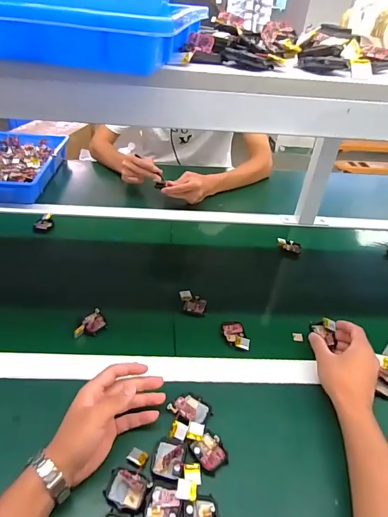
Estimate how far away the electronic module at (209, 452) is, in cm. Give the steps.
Edge pixels: (192, 441), (214, 474)
Physical size ≈ 4.9 cm
Apparent size = √((214 − 192)² + (474 − 441)²) = 40 px
Focal length ≈ 360 px
Depth = focal length × physical size / apparent size = 360 × 4.9 / 40 = 44.1 cm
